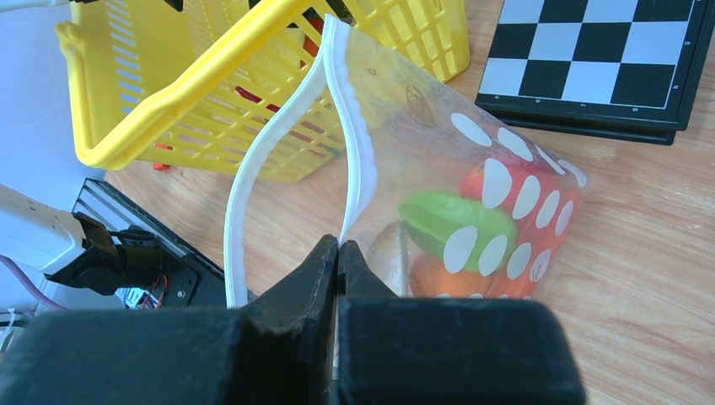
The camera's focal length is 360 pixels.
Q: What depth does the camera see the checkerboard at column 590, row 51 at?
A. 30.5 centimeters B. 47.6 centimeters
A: A
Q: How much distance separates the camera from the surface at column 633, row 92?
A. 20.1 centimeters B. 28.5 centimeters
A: B
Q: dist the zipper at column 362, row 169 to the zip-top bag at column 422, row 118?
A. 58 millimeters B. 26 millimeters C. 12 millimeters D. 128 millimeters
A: A
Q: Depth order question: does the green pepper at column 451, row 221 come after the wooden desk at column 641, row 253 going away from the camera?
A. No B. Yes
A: A
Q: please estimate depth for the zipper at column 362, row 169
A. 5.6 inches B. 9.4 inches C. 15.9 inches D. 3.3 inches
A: A
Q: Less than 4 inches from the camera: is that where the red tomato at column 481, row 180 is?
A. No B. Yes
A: A
